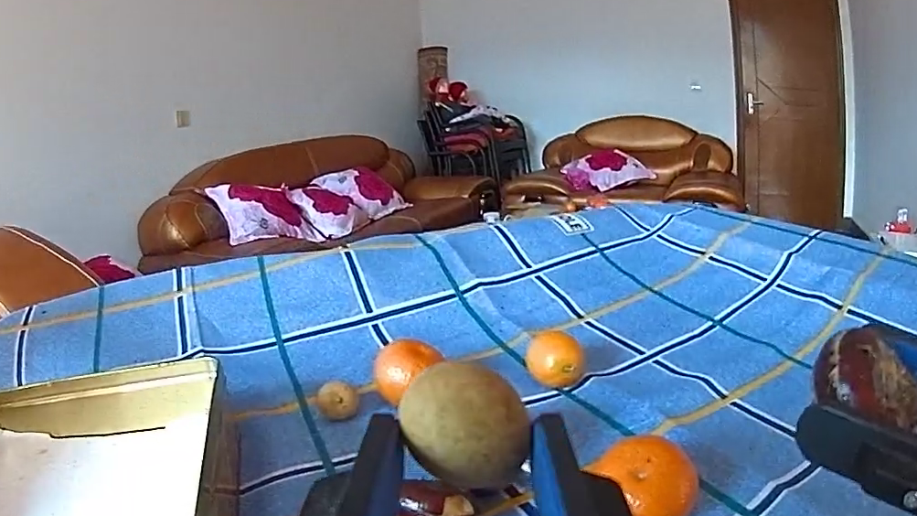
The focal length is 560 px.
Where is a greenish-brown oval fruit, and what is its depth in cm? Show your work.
Position in the image: (463, 421)
Opposite edges: (406, 388), (524, 460)
Size in the image = sqrt((524 - 406)^2 + (460 - 388)^2) = 138 px
True size: about 2.9 cm
Distance from the camera = focal length * true size / size in the image = 560 * 2.9 / 138 = 11.8 cm
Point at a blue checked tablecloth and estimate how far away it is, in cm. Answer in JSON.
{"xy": [666, 305], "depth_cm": 45.2}
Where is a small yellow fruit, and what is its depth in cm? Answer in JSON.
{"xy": [340, 398], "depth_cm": 33.4}
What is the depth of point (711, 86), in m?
3.727
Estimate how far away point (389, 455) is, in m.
0.103
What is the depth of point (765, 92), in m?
3.605
